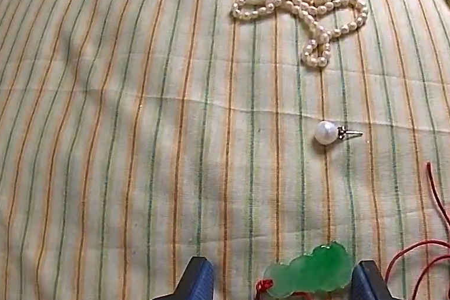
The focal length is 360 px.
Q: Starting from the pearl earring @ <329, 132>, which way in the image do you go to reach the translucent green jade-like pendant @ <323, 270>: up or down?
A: down
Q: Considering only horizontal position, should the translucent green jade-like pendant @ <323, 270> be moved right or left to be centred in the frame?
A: left
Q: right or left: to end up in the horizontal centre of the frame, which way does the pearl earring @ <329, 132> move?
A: left
